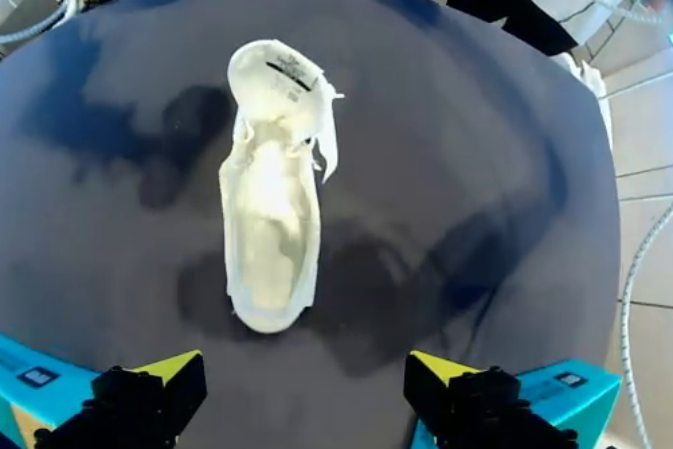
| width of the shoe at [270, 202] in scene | 72 millimetres |
